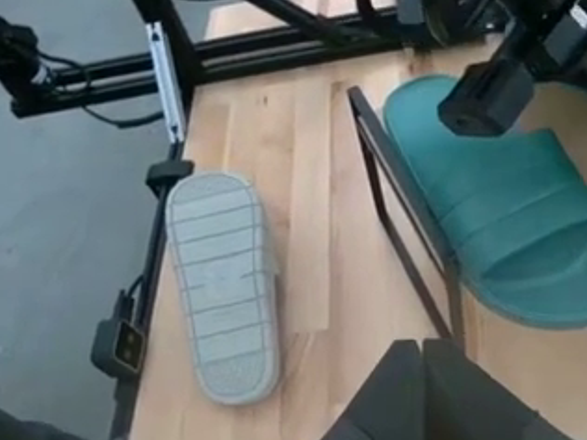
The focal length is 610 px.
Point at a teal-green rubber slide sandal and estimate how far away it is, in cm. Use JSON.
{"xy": [547, 264], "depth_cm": 39.1}
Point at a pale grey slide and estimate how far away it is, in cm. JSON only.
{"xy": [216, 223], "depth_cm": 61.4}
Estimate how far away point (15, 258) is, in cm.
193.2
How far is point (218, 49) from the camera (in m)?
0.865
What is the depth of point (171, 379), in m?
0.600
